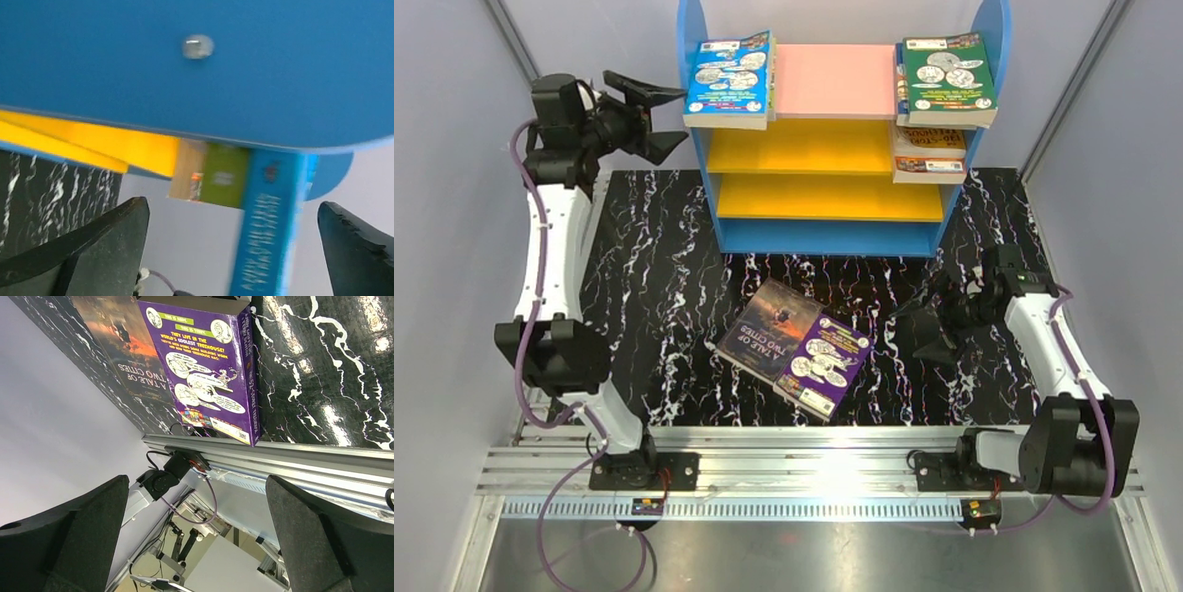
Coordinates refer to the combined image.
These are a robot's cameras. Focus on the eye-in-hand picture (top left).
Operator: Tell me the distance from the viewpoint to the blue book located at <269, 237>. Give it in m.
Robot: 0.16 metres
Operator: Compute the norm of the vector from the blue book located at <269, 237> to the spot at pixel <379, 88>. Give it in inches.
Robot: 3 inches
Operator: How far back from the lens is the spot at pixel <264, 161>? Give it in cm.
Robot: 16 centimetres
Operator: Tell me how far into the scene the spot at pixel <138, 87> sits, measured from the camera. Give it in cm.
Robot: 16 centimetres
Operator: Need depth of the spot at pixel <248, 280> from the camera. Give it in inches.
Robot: 6 inches
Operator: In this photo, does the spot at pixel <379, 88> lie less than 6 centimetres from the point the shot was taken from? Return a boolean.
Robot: false
